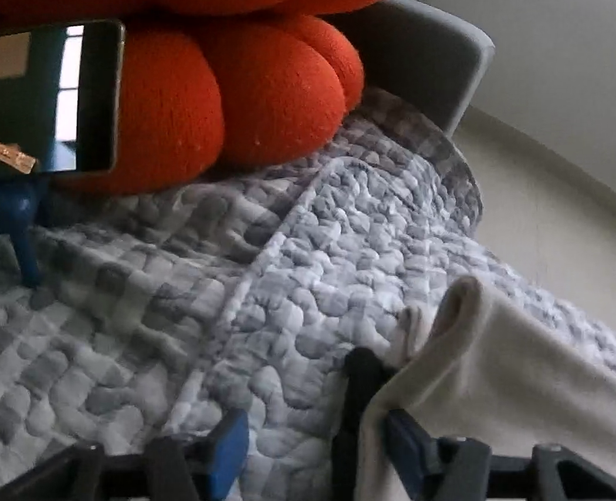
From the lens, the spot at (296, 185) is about 11.9 inches away.
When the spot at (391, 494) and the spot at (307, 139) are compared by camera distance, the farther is the spot at (307, 139).
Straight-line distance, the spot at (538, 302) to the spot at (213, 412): 9.6 inches.
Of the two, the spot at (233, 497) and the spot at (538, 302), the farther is the spot at (538, 302).
